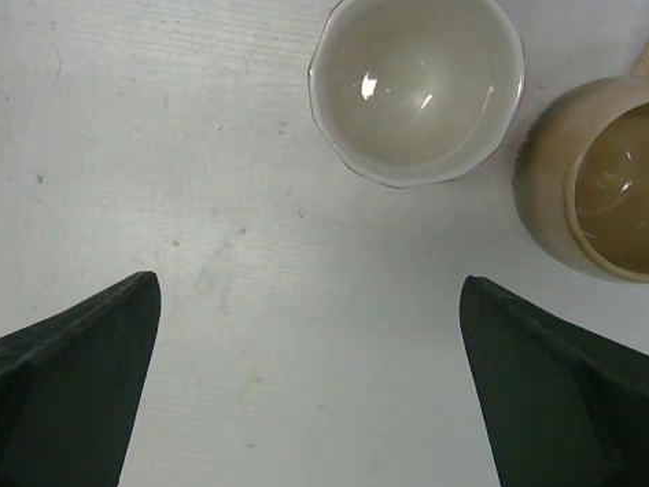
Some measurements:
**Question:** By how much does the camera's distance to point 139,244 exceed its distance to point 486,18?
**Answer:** 14.1 centimeters

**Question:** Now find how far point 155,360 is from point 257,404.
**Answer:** 7.3 centimeters

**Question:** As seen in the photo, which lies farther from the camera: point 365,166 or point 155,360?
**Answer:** point 155,360

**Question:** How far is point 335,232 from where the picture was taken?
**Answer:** 33.4 centimeters

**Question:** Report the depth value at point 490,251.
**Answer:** 33.3 centimeters

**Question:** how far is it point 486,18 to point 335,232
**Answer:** 16.5 centimeters

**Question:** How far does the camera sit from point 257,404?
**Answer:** 36.6 centimeters

